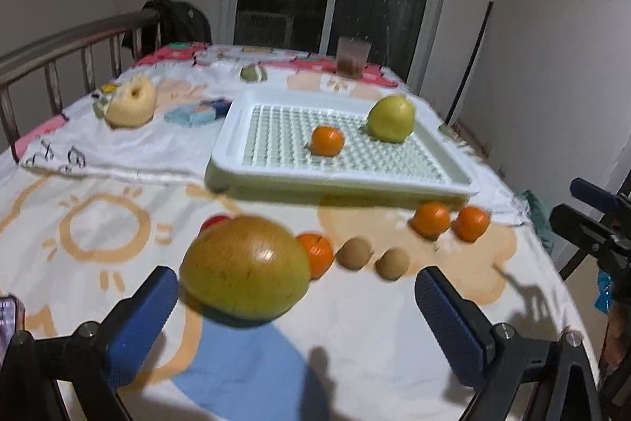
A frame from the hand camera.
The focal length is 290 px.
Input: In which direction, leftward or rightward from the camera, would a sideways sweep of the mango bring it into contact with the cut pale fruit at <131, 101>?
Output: Leftward
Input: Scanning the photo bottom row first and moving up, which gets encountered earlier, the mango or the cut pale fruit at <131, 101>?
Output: The mango
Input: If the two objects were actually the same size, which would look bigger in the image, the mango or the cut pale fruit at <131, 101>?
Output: The mango
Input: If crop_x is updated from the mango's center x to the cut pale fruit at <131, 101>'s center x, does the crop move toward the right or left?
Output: Left
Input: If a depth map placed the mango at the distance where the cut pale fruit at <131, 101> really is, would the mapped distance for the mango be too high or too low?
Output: Too high
